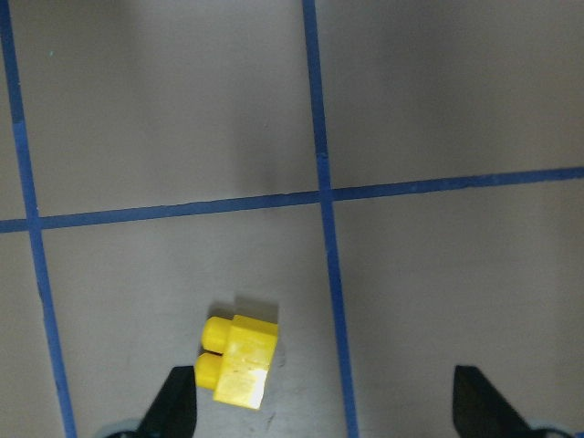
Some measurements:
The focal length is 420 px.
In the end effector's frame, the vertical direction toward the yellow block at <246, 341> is down.
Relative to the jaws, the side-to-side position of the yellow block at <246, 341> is 5 cm to the left.
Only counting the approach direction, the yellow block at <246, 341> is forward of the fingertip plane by 15 cm.
